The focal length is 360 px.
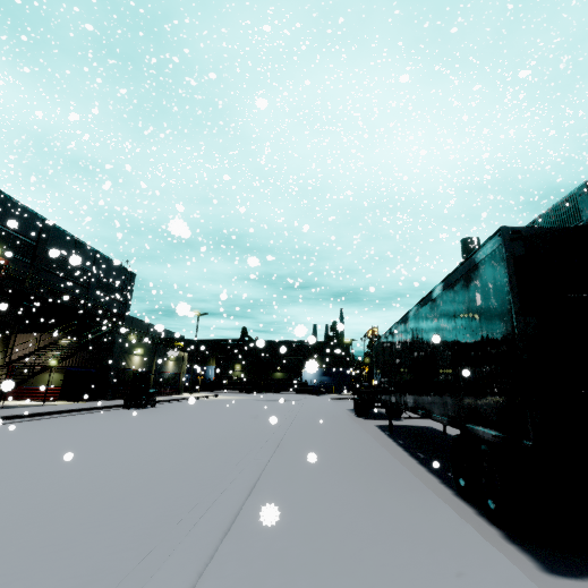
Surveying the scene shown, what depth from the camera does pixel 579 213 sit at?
24067 millimetres

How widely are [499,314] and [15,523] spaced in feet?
22.0

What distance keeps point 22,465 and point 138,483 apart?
3209 mm

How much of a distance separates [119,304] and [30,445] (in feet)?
125

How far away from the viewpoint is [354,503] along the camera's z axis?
183 inches

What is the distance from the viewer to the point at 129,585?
125 inches

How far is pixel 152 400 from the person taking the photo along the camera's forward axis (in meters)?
25.7

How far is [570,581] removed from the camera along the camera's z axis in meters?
3.72

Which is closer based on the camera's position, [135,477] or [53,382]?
[135,477]

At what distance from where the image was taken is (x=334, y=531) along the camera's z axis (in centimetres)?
373

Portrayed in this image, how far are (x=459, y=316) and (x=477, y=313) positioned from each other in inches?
32.1

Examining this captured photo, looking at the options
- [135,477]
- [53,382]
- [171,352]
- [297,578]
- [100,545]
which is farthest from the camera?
[171,352]

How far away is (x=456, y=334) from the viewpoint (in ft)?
21.9

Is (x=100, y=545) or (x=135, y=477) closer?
(x=100, y=545)

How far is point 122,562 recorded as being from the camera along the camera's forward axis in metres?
3.74

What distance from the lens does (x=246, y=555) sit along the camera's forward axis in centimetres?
323

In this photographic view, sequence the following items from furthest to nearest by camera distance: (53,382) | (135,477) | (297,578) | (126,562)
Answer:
1. (53,382)
2. (135,477)
3. (126,562)
4. (297,578)

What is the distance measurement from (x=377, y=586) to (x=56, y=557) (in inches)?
125

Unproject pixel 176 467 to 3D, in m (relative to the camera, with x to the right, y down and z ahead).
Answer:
(-2.38, 3.54, 7.84)

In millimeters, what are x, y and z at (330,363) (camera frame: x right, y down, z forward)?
(8243, 14906, 79687)

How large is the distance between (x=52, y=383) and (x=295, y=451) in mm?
28363

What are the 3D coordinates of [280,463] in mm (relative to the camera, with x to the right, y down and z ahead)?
(-216, 3114, 6910)

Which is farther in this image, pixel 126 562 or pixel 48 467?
pixel 48 467
